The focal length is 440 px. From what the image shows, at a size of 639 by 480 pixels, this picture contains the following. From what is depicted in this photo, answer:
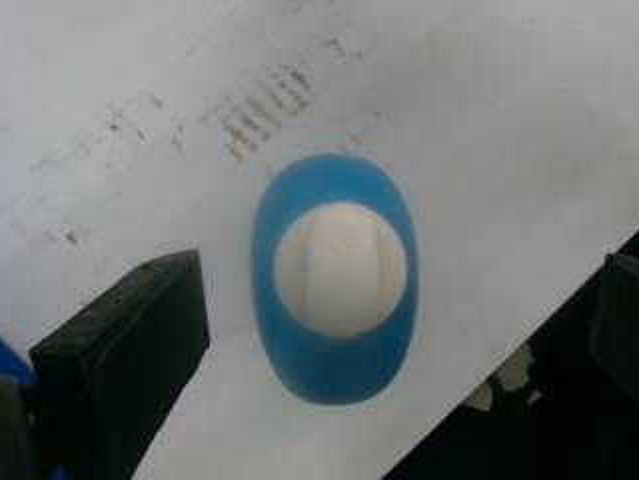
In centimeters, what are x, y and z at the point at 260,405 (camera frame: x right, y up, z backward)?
(-3.9, -11.0, -29.3)

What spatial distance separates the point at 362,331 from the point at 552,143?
263 millimetres

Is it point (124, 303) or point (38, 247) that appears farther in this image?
point (38, 247)

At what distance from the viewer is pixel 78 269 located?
292mm

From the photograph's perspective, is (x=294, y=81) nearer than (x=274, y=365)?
No

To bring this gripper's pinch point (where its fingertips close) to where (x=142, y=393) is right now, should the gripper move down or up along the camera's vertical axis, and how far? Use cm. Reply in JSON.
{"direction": "down", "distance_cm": 1.8}

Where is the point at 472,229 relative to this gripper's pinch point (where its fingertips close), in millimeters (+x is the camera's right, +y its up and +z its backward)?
(88, 15, -184)

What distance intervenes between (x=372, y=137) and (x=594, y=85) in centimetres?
16.8

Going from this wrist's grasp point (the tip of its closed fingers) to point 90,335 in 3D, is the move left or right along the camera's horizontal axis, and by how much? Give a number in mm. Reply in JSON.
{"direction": "left", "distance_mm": 52}

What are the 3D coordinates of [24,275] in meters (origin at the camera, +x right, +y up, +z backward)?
(-0.188, -0.022, -0.291)

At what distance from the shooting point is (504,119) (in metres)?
0.297

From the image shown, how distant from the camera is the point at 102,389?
0.212ft

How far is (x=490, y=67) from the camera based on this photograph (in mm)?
296

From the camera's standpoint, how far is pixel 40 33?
292mm

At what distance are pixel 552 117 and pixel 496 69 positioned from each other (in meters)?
0.053

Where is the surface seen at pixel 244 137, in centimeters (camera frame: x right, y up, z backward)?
(-4.9, 6.8, -29.3)

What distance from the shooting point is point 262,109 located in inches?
11.56

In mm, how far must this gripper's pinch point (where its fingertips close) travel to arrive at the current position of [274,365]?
53

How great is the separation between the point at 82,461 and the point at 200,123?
256 millimetres

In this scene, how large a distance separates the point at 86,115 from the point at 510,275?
0.997 feet

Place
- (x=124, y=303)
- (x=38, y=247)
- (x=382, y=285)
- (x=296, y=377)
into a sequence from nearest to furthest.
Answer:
(x=124, y=303) < (x=382, y=285) < (x=296, y=377) < (x=38, y=247)

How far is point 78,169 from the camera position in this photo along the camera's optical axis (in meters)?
0.292

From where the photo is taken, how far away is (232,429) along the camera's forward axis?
29.3 centimetres

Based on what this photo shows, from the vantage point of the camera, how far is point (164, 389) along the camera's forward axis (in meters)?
0.083

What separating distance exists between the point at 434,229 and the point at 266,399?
16.2 cm

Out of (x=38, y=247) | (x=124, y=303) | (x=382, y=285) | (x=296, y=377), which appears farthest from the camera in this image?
(x=38, y=247)

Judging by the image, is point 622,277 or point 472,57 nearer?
point 622,277
